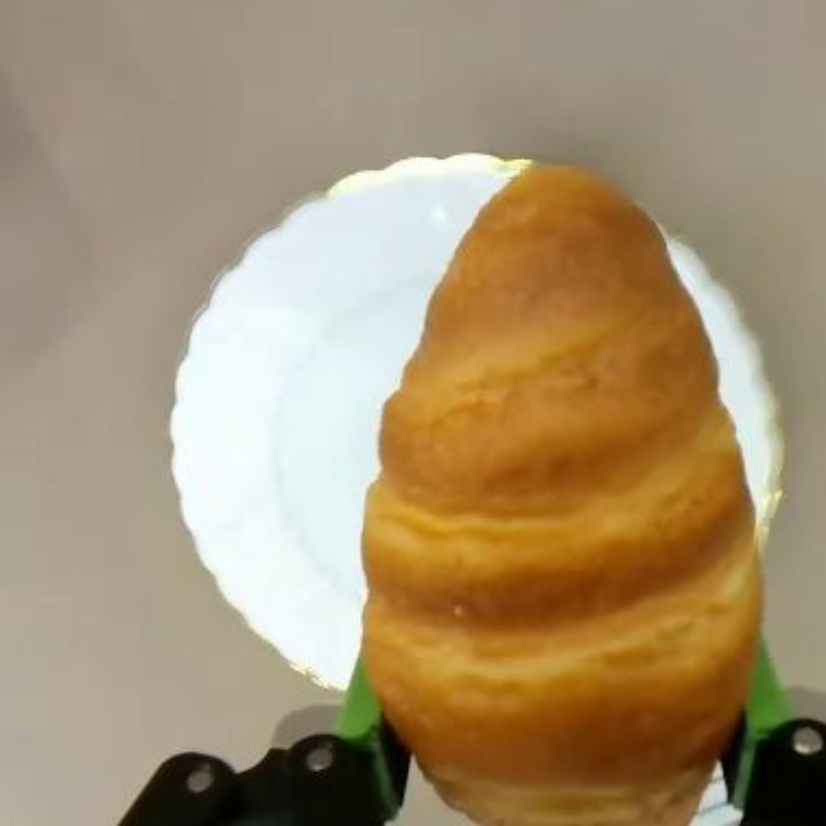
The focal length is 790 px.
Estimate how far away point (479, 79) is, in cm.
23.9
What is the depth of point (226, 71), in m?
0.239
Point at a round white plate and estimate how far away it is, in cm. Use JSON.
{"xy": [302, 337], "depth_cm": 26.5}
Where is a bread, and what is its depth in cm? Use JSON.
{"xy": [564, 608], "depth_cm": 10.4}
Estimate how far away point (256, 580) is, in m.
0.300
